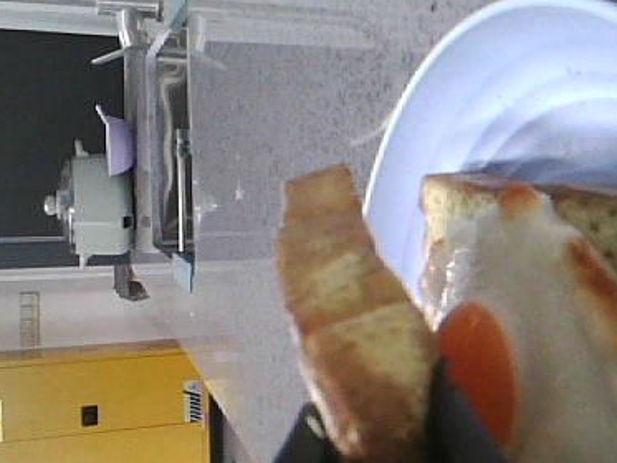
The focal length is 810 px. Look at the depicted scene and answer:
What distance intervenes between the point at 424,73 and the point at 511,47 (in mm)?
36

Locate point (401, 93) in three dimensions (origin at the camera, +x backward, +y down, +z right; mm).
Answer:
(-333, -57, 38)

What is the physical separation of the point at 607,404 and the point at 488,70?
10.4 centimetres

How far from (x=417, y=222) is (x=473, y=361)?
89 mm

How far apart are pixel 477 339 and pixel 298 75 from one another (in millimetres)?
312

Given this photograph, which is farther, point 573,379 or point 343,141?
point 343,141

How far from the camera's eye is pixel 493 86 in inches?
9.06

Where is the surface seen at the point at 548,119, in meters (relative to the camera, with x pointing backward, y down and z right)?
(-0.225, -0.031, 0.067)

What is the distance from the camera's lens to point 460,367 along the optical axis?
0.204 metres

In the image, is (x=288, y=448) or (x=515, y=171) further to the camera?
(x=515, y=171)

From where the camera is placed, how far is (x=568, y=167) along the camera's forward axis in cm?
22.1

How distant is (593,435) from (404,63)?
203 mm

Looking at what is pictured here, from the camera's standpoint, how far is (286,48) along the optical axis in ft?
1.668

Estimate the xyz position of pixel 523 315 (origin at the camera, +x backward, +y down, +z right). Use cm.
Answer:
(-18.2, 1.9, 4.9)

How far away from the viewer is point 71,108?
2.082m

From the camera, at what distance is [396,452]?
3.76 inches

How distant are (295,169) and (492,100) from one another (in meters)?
0.266

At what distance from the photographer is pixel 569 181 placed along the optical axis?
220 mm

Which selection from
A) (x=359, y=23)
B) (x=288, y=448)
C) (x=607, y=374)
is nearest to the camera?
(x=288, y=448)

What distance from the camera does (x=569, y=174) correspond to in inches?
8.67

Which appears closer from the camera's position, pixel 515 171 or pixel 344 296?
pixel 344 296

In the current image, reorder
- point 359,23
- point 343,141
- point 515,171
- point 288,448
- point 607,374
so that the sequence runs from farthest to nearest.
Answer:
point 343,141 → point 359,23 → point 515,171 → point 607,374 → point 288,448

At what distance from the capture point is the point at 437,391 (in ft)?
0.337
